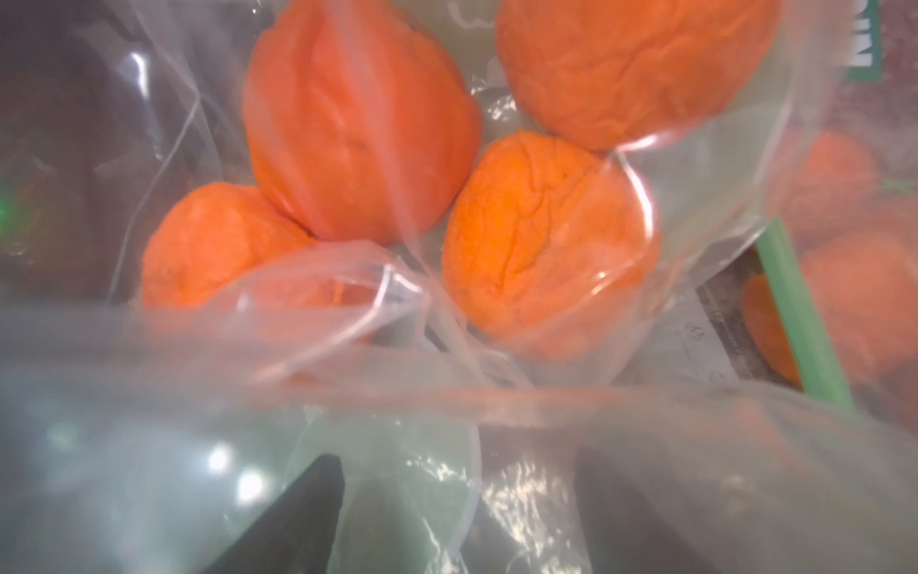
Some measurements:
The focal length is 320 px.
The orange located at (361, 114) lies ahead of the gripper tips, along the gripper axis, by 4 centimetres.
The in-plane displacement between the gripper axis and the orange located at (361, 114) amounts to 3 centimetres to the left and 9 centimetres up.
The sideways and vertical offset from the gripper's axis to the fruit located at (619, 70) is 4 centimetres to the right and 10 centimetres up.
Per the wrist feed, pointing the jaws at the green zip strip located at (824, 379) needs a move up.
